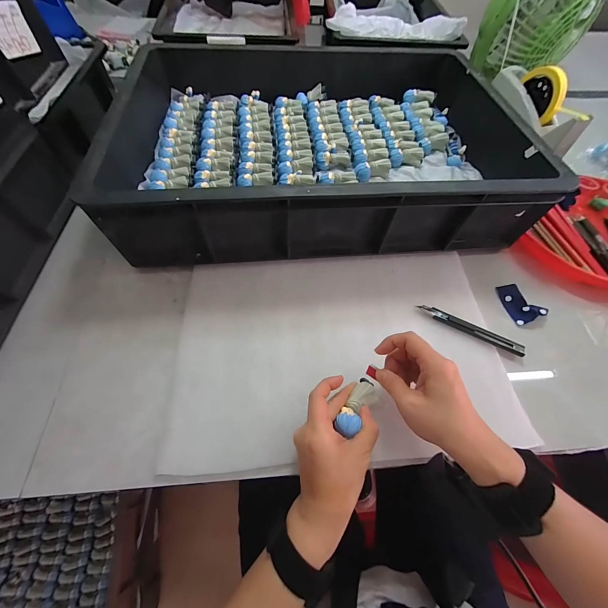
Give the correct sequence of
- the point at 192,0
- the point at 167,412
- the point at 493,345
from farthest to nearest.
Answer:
the point at 192,0
the point at 493,345
the point at 167,412

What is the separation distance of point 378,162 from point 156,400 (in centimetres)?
46.3

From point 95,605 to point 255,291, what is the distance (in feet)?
2.878

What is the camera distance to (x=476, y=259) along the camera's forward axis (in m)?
0.429

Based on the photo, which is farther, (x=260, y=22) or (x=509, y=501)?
(x=260, y=22)

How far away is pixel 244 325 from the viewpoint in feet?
1.121

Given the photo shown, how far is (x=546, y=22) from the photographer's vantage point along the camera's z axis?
508mm

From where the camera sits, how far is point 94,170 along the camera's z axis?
0.949 ft

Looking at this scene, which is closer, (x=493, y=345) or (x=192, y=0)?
(x=493, y=345)

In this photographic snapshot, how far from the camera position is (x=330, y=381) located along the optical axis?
268mm

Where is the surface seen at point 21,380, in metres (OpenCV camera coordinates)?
(-0.330, 0.089, 0.306)

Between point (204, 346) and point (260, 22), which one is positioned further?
point (260, 22)

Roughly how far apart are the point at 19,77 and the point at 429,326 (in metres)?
0.595

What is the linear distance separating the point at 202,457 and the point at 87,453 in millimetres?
117

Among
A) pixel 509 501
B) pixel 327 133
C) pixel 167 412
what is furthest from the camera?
pixel 327 133

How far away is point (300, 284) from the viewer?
374mm

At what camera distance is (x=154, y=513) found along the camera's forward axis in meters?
0.772

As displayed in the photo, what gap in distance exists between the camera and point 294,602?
0.204 meters

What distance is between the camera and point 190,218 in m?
0.302

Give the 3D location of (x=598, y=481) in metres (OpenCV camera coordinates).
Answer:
(0.465, 0.281, 0.415)

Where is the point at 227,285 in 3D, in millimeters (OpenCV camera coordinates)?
(-108, -26, 368)

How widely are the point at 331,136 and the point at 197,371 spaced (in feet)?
1.452

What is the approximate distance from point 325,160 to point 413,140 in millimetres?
178
